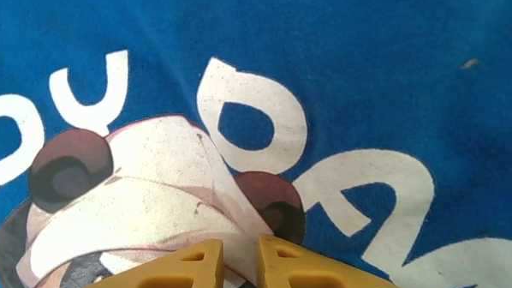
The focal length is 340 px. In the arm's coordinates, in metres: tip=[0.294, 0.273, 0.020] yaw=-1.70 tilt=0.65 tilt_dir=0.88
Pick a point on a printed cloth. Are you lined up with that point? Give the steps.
Printed cloth: at (349, 14)
Going straight down, the gripper lands at: (246, 251)
Offset right in the image ~ 0.026 m
Offset up in the image ~ 0.063 m
Image right, in the arm's axes = (cos(yaw), sin(yaw)) = (cos(-1.70), sin(-1.70)) = (-0.129, -0.992)
Image up, in the arm's axes = (-sin(yaw), cos(yaw)) = (0.992, -0.129)
Move = offset right * image right + offset up * image up = 0.026 * (-0.129, -0.992) + 0.063 * (0.992, -0.129) = (0.059, -0.034) m
New position = tip + move = (0.294, 0.273) + (0.059, -0.034) = (0.353, 0.239) m
Length of the move = sqrt(0.059**2 + (-0.034)**2) = 0.068 m
Lined up (within 0.02 m)? 0.068 >= 0.02, so no
